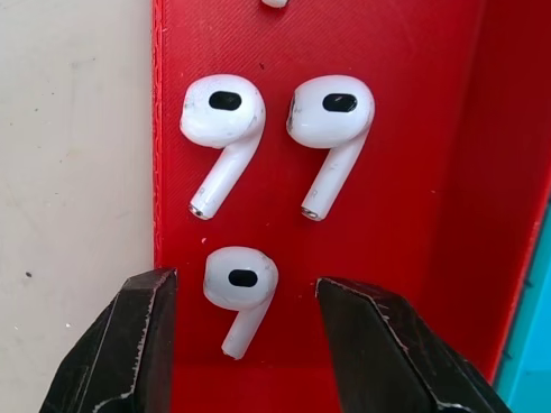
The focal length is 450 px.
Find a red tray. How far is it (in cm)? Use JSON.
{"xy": [471, 75], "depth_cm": 9.9}
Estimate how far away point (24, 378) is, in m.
0.125
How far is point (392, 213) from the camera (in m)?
0.109
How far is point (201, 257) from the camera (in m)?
0.112
